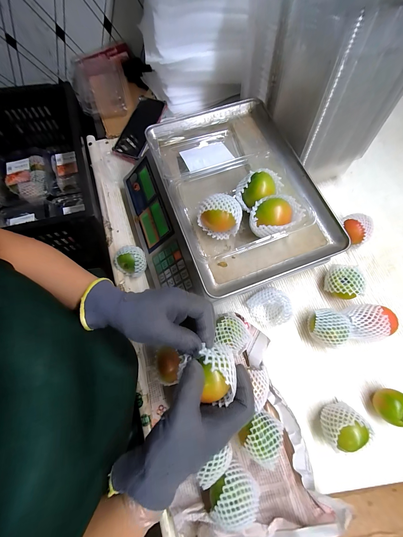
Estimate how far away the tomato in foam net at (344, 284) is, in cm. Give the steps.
Opposite edges: (323, 283), (365, 283)
Physical size ≈ 8.0 cm
Size in pixels = 365 - 323 = 42 px
Focal length ≈ 210 px
Distance from the camera = focal length × physical size / size in pixels = 210 × 8.0 / 42 = 40.0 cm
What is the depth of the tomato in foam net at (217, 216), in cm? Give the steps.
Opposite edges: (219, 193), (219, 240)
Physical size ≈ 6.9 cm
Size in pixels = 240 - 193 = 47 px
Distance from the camera = focal length × physical size / size in pixels = 210 × 6.9 / 47 = 30.8 cm
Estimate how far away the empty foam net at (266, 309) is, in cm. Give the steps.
Opposite edges: (246, 307), (292, 307)
Physical size ≈ 8.6 cm
Size in pixels = 292 - 246 = 46 px
Distance from the camera = focal length × physical size / size in pixels = 210 × 8.6 / 46 = 39.3 cm
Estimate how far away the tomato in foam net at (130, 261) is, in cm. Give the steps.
Opposite edges: (113, 261), (146, 262)
Physical size ≈ 6.5 cm
Size in pixels = √((146 - 113)² + (262 - 261)²) = 33 px
Distance from the camera = focal length × physical size / size in pixels = 210 × 6.5 / 33 = 41.4 cm
